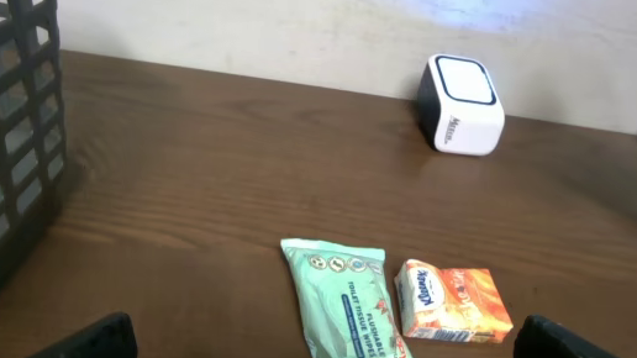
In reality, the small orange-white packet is 2.0 in wide.
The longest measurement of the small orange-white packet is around 2.9 in.
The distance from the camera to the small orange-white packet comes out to 10.9 in.
